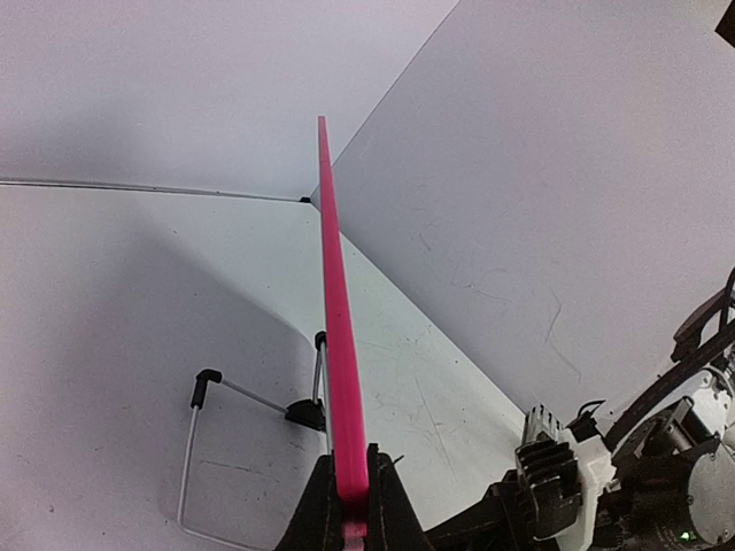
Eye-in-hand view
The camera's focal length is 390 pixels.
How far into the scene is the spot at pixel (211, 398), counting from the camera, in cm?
Around 34.2 cm
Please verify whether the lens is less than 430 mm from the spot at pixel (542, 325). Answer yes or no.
No
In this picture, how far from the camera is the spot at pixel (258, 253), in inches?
Around 24.2 in
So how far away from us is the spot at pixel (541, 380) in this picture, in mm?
Around 764 mm
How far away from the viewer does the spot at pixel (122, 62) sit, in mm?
Around 394 mm
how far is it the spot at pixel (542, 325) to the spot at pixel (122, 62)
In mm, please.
Around 874 mm
